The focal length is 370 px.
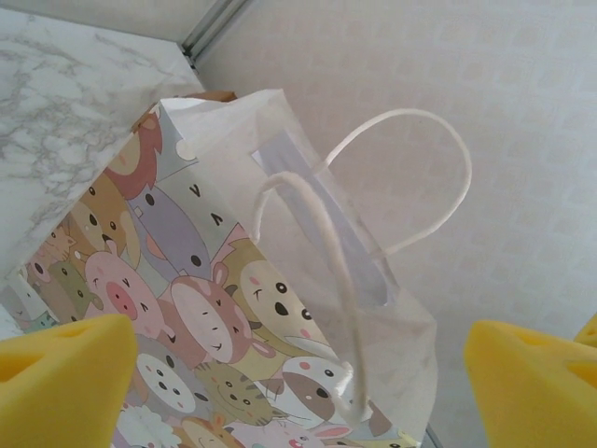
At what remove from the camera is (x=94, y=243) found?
0.679ft

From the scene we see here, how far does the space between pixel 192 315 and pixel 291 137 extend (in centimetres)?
13.1

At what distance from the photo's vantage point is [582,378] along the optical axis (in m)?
0.070

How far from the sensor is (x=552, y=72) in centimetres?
49.5

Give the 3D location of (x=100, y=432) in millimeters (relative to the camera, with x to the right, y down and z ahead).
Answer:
(-44, 47, 81)

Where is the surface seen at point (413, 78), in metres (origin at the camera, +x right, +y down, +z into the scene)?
(0.185, -0.227, 0.575)

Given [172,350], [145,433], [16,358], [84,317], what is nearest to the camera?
[16,358]

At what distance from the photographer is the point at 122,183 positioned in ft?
0.583

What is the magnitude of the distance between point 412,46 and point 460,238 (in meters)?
0.318

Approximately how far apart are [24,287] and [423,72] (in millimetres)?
575

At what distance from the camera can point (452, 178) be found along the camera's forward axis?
0.589 meters

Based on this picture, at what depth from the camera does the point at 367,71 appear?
604 millimetres

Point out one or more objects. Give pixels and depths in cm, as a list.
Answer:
- cartoon-animal paper bag (187, 308): 19.1 cm

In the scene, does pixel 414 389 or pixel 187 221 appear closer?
pixel 187 221

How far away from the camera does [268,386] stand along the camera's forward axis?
193 millimetres

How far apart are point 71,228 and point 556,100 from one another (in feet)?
1.955

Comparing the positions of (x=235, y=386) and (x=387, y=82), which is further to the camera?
(x=387, y=82)

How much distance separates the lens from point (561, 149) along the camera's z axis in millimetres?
514
